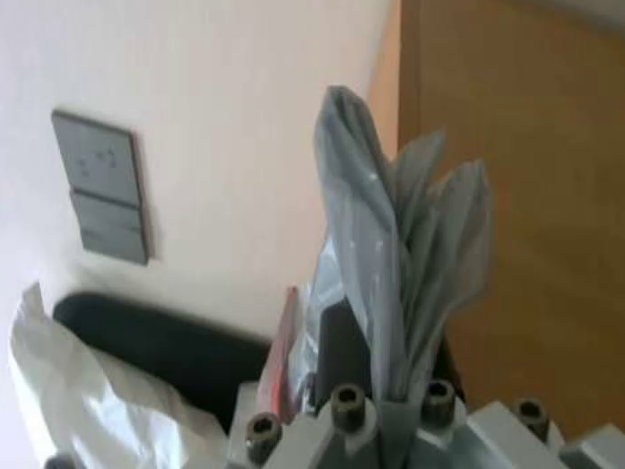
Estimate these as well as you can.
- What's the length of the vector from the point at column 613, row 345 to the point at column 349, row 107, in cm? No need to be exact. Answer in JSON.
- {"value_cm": 15}
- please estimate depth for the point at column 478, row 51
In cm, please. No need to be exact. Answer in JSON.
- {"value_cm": 28}
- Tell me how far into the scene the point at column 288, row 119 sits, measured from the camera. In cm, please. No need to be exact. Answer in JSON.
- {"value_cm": 45}
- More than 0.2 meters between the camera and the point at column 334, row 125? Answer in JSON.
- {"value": false}
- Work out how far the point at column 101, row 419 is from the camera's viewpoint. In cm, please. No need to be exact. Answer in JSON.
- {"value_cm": 63}
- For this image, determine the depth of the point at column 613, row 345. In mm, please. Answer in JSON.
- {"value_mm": 179}
